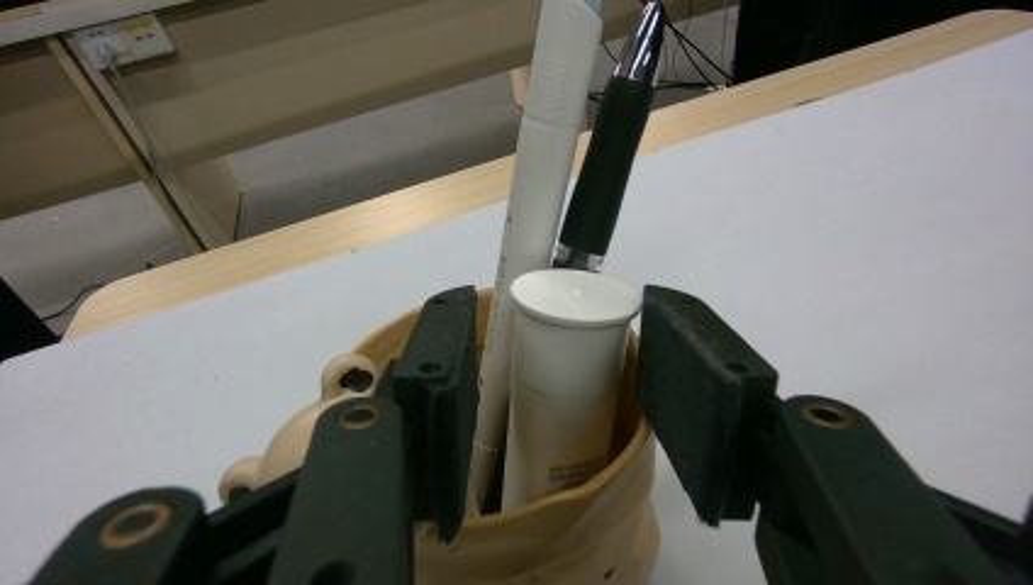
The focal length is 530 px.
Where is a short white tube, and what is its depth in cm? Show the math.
Position in the image: (568, 376)
Opposite edges: (510, 388), (617, 393)
Size in pixels = sqrt((617 - 510)^2 + (393 - 388)^2) = 107 px
Physical size: about 2.0 cm
Depth = focal length * physical size / size in pixels = 530 * 2.0 / 107 = 9.9 cm
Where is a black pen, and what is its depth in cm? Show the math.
Position in the image: (610, 147)
Opposite edges: (593, 130), (638, 143)
Size in pixels = sqrt((638 - 593)^2 + (143 - 130)^2) = 47 px
Physical size: about 1.0 cm
Depth = focal length * physical size / size in pixels = 530 * 1.0 / 47 = 11.3 cm
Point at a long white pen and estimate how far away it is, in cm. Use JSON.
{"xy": [544, 171], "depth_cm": 11.5}
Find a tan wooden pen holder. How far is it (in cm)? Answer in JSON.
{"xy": [537, 537], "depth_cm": 10.0}
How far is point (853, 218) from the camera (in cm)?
26.3
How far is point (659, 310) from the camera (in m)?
0.090
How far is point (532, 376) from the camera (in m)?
0.094
